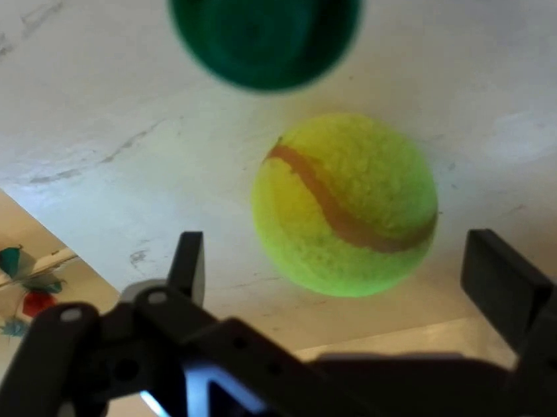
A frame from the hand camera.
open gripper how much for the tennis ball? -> The real-world width of the tennis ball is close to 0.057 m.
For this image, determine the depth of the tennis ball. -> From the look of it, the tennis ball is 0.139 m from the camera.
